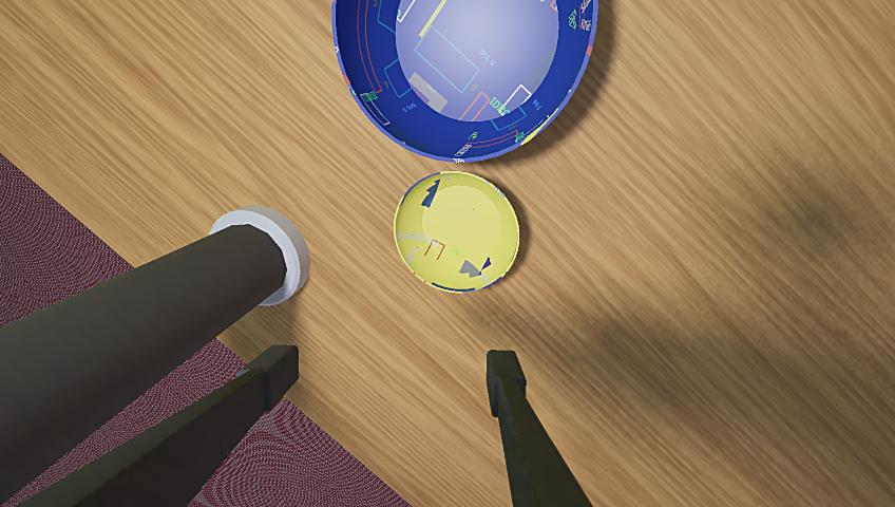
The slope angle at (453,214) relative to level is 0 degrees.
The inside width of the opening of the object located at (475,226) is 0.090 meters.
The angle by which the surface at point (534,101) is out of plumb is 28 degrees.
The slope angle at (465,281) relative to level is 62 degrees.
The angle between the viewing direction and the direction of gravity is 25 degrees.
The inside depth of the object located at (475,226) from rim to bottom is 0.023 meters.
